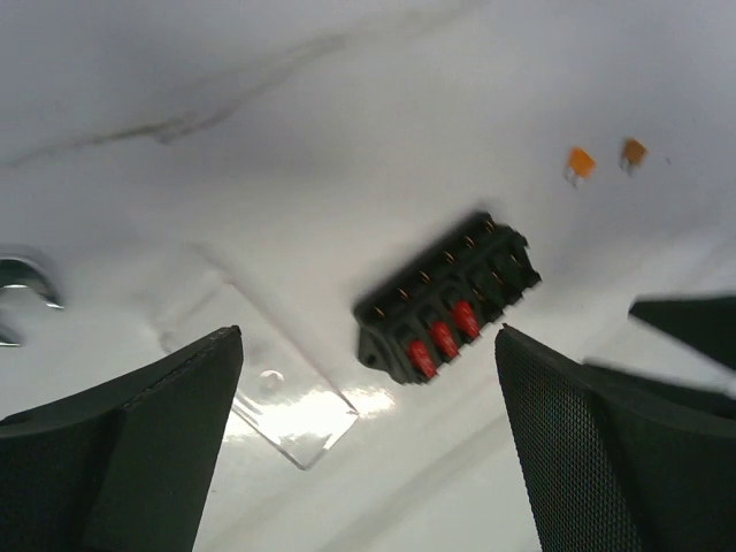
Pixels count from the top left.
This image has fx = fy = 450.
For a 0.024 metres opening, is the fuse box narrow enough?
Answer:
No.
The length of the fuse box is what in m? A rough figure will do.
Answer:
Around 0.10 metres.
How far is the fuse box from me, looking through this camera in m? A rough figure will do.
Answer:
Around 0.22 metres.
